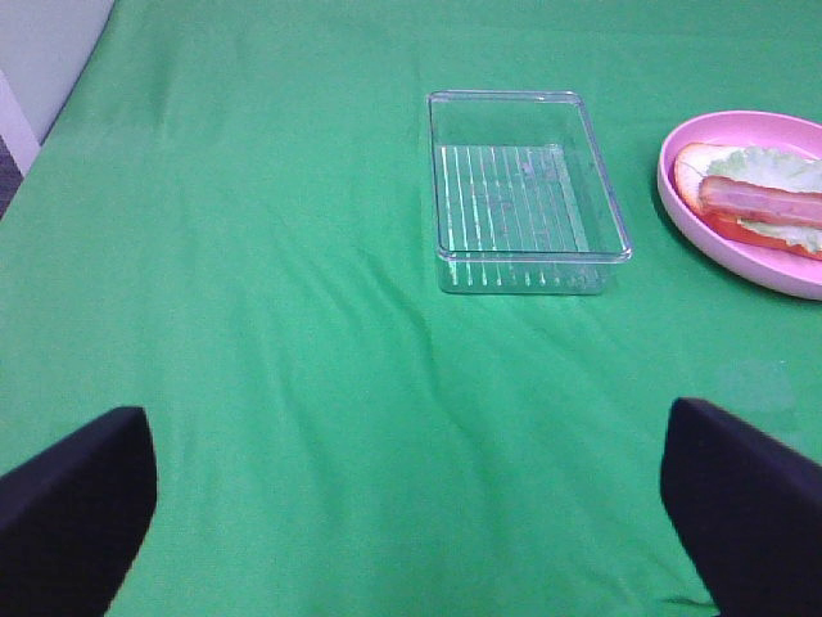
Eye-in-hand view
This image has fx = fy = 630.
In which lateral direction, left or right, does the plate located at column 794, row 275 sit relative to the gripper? right
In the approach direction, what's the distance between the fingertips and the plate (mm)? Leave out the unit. 321
